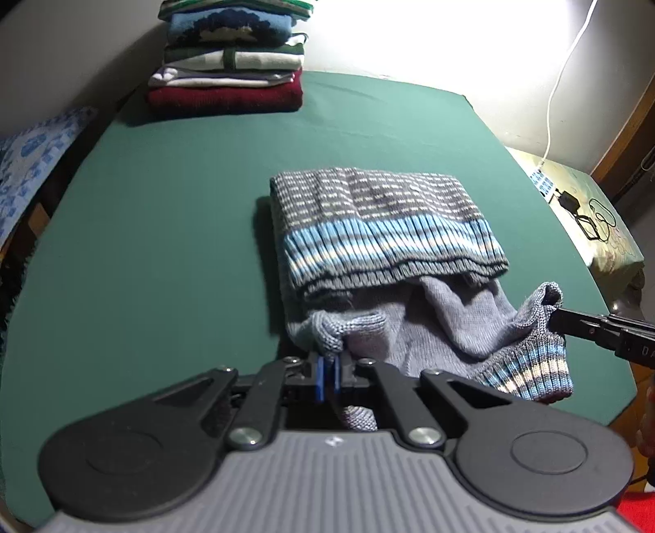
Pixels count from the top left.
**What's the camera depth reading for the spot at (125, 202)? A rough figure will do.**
The depth is 0.29 m.

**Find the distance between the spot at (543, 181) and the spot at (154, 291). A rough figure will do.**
Around 0.94 m, point to point.

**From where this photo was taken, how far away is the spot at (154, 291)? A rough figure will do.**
It's 0.24 m away.

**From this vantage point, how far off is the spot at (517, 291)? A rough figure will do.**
I'd say 0.32 m.

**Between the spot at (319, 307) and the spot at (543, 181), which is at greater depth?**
The spot at (543, 181) is further.

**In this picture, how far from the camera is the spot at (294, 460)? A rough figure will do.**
0.05 m from the camera.

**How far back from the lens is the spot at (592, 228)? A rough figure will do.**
0.71 m, roughly.

